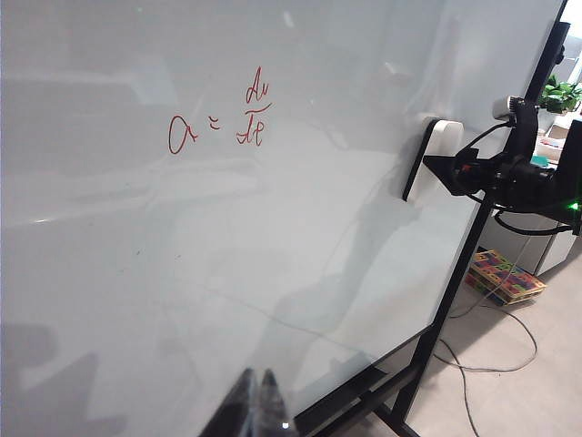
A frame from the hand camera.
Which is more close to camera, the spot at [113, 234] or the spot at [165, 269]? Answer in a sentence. Of the spot at [113, 234] and the spot at [165, 269], the camera is closer to the spot at [113, 234].
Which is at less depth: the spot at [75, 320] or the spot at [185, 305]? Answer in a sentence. Of the spot at [185, 305] and the spot at [75, 320], the one nearer the lens is the spot at [75, 320].
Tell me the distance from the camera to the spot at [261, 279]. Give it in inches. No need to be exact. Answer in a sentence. The depth of the spot at [261, 279] is 19 in.
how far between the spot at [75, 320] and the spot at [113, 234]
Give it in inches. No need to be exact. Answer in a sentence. The spot at [75, 320] and the spot at [113, 234] sit about 3 in from each other.
